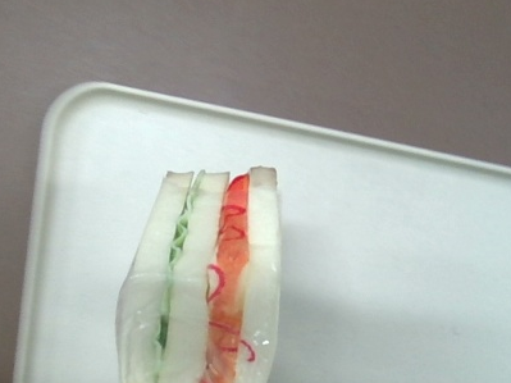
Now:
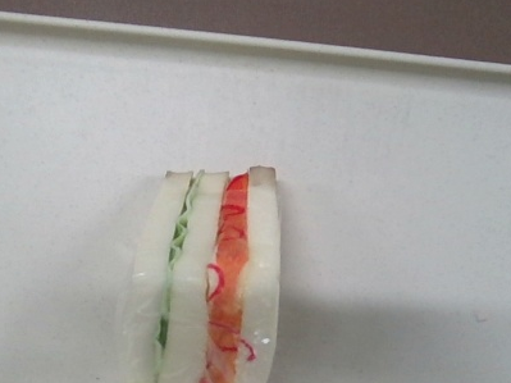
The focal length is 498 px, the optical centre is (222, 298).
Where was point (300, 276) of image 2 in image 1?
[336, 291]
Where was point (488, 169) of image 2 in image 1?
[473, 230]
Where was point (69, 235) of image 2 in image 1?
hidden
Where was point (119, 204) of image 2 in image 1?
hidden
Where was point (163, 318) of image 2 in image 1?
moved
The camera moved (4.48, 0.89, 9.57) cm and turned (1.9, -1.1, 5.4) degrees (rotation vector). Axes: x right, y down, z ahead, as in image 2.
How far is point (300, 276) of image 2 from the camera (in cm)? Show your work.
Match in image 1: (336, 291)
Lens distortion: small
Without the rotation = (336, 291) rotated by (-1.9, 1.1, -5.4) degrees = (346, 296)
Disparity in x = 346 - 300 = 46 px
Pixels from centre = 346 - 222 = 124 px
Depth = (focal length * move right - pixels from centre * move ahead) / disparity = (498 * 4.48 - 124 * 9.57) / 46 = (2231.04 - 1186.68) / 46 = 1044.36 / 46 = 22.7 cm
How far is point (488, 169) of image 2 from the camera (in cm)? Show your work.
Match in image 1: (473, 230)
Lens distortion: small
Without the rotation = (473, 230) rotated by (-1.9, 1.1, -5.4) degrees = (477, 222)
Disparity in y = 222 - 169 = 53 px
Pixels from centre = 222 - 298 = -76 px
Depth = (focal length * move down - pixels from centre * move ahead) / disparity = (498 * 0.89 - (-76) * 9.57) / 53 = (443.22 - (-727.32)) / 53 = 1170.54 / 53 = 22.1 cm
